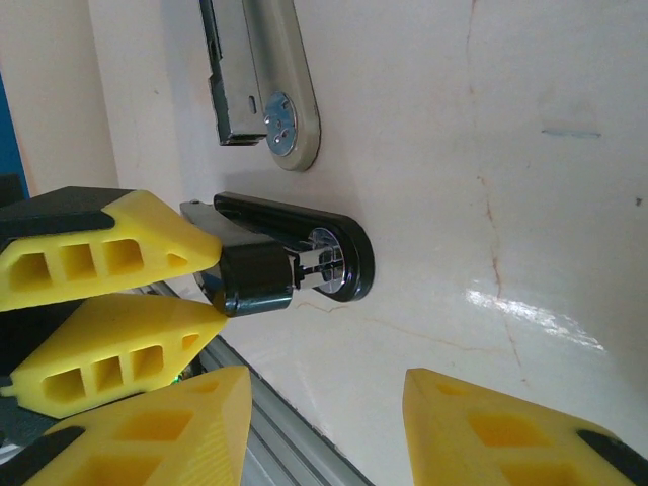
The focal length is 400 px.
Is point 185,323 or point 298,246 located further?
point 298,246

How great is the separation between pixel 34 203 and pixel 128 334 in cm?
5.0

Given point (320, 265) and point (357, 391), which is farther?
point (357, 391)

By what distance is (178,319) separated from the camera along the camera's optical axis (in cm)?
14.1

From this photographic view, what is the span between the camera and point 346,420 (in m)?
0.197

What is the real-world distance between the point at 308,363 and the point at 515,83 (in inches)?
6.73

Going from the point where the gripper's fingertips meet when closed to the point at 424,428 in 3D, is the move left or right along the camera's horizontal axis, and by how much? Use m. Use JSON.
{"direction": "right", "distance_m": 0.019}

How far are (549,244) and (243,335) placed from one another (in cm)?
23.8

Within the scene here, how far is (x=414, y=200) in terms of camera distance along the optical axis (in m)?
0.135

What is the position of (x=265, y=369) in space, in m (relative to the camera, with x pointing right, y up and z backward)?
(-0.039, -0.086, -0.273)

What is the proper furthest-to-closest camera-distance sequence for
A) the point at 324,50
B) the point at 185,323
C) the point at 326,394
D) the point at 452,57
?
the point at 326,394
the point at 324,50
the point at 185,323
the point at 452,57

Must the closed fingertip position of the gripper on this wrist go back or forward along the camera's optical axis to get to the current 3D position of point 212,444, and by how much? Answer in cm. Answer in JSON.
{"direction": "back", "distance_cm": 2.9}

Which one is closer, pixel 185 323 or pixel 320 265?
pixel 185 323

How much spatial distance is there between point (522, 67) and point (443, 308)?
75 mm

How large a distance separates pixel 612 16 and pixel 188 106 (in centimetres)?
28.1

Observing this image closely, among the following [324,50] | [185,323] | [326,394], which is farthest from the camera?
[326,394]

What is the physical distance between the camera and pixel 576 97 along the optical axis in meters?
0.089

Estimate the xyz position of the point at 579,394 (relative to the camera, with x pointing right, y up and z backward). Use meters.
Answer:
(0.066, -0.039, -0.100)

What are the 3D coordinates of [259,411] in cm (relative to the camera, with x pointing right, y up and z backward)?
(-4.8, -12.9, -30.4)

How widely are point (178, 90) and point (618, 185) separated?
1.026 ft

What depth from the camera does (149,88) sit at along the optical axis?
1.289ft

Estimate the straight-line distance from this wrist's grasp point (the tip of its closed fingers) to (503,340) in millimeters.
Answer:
57

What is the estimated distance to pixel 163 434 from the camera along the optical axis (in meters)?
0.072

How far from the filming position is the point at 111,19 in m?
0.477

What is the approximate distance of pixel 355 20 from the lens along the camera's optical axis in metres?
0.141

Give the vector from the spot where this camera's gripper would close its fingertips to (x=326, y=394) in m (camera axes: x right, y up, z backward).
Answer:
(0.001, -0.046, -0.116)

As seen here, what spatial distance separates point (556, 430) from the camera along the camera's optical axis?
63 millimetres
